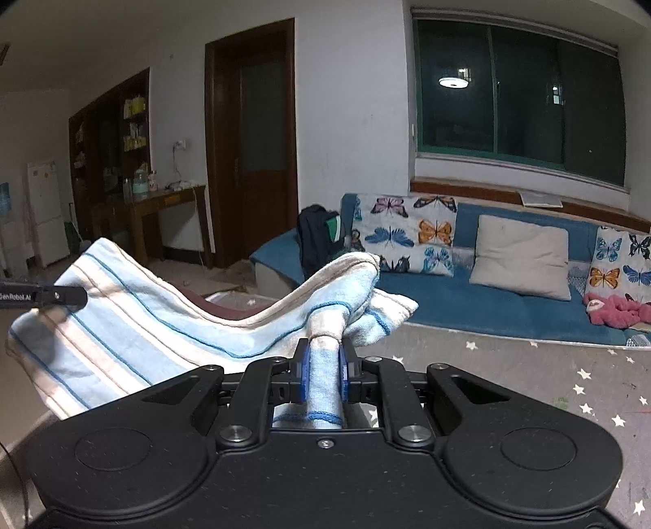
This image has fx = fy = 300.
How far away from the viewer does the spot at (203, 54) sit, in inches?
77 in
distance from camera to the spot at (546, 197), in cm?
162 cm
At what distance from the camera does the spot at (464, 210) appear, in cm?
160 cm
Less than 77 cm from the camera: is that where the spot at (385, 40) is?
no
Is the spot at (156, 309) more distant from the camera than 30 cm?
no
